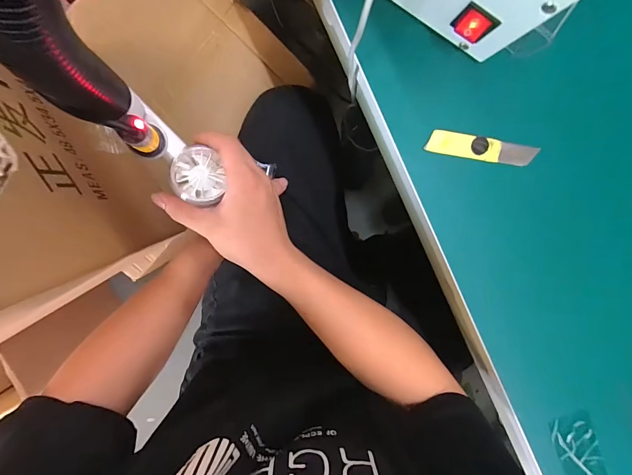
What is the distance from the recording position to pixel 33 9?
3.94 inches

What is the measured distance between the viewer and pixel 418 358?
319 millimetres

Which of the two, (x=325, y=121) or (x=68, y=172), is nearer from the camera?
(x=68, y=172)

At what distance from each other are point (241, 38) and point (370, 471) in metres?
0.60

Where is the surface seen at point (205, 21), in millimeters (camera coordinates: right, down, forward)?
(-180, -351, 535)

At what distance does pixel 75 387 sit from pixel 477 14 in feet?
1.42

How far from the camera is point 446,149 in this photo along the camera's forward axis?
0.28 meters

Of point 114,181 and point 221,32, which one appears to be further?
point 221,32

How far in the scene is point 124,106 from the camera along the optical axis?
19.0cm

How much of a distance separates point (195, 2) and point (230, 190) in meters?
0.43

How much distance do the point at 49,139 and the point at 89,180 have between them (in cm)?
5.3

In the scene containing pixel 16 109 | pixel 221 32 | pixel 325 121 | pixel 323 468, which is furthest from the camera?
pixel 221 32

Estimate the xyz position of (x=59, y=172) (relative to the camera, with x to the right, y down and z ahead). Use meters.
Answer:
(-0.266, -0.067, 0.340)

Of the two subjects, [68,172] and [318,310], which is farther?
[68,172]

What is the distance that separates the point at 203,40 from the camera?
54.3 centimetres

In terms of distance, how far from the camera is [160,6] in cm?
52.5

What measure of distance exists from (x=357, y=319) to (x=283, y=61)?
0.44m

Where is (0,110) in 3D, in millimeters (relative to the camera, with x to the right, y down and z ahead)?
(-296, -120, 308)

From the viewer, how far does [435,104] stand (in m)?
0.67

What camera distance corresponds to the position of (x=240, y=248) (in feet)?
0.95

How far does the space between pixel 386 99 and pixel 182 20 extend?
1.316ft

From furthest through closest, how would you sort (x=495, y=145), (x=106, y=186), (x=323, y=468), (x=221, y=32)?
(x=221, y=32) → (x=106, y=186) → (x=495, y=145) → (x=323, y=468)

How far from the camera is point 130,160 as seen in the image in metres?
0.47
